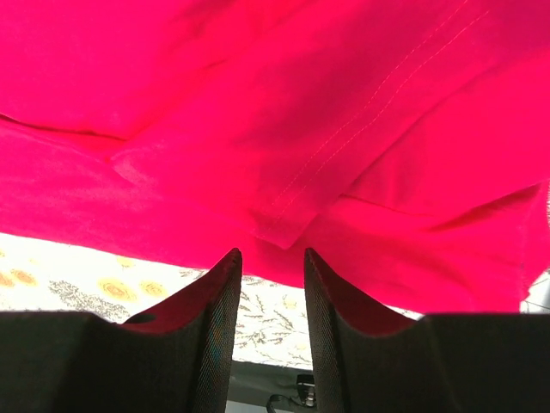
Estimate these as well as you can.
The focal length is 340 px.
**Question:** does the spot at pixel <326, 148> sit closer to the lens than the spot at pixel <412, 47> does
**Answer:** nope

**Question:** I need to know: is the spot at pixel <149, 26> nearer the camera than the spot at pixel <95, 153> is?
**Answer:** yep

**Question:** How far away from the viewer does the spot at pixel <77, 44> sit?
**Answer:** approximately 0.145 m

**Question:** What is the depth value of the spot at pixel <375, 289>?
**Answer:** approximately 0.187 m

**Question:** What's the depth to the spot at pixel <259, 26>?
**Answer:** approximately 0.130 m

